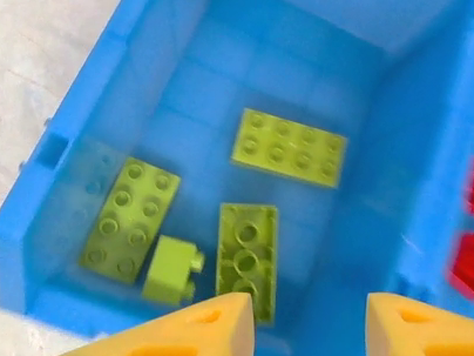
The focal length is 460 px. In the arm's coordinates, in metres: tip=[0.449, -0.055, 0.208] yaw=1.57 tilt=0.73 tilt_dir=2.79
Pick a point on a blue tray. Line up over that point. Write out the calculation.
Blue tray: at (114, 59)
Spot straight below the gripper: (218, 273)
Offset right in the image ≈ -0.051 m
Offset up in the image ≈ 0.082 m
Image right, in the arm's axes = (cos(yaw), sin(yaw)) = (cos(1.57), sin(1.57)) = (0.001, 1.000)
Image up, in the arm's axes = (-sin(yaw), cos(yaw)) = (-1.000, 0.001)
Move = offset right * image right + offset up * image up = -0.051 * (0.001, 1.000) + 0.082 * (-1.000, 0.001) = (-0.082, -0.051) m
New position = tip + move = (0.449, -0.055) + (-0.082, -0.051) = (0.367, -0.106) m
Length of the move = sqrt((-0.082)^2 + (-0.051)^2) = 0.097 m
Lined up before moving (within 0.02 m)? 0.097 >= 0.02, so no
